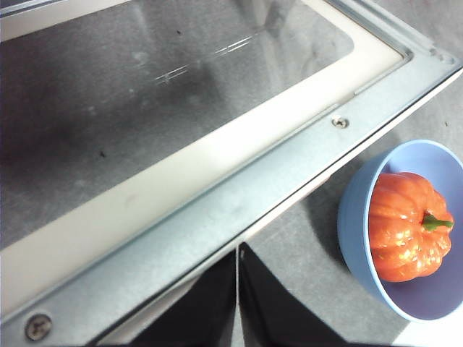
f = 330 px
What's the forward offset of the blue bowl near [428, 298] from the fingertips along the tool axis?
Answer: 4.2 in.
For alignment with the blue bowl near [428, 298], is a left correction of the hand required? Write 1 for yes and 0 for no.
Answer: 0
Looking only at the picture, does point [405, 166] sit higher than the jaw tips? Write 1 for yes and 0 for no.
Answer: 1.
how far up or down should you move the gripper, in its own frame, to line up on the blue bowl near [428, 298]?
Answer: 4.5 in down.
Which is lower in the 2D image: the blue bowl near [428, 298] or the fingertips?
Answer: The blue bowl near [428, 298].
